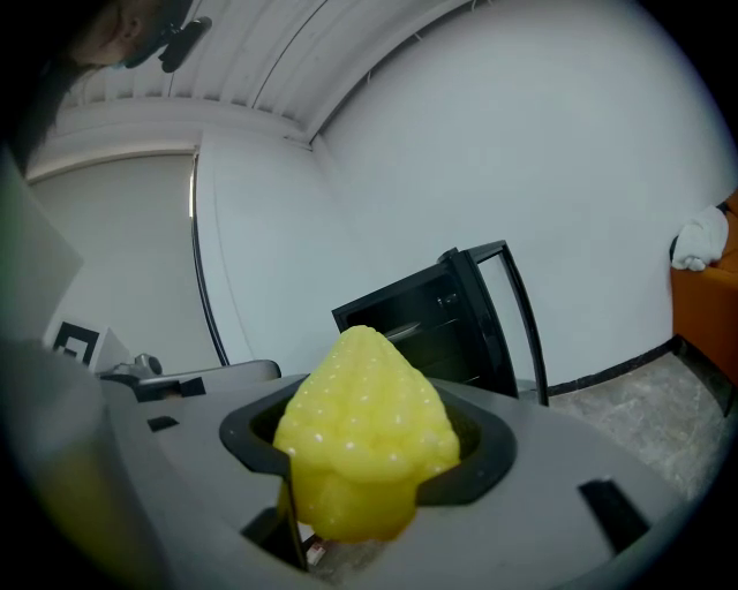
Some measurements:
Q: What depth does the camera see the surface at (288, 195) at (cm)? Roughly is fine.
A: 106
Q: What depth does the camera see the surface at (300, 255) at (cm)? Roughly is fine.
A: 97
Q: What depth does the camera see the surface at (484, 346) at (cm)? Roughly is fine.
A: 37
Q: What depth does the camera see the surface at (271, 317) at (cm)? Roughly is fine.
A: 74
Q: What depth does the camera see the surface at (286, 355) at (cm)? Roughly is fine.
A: 73
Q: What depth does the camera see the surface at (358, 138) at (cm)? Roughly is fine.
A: 115
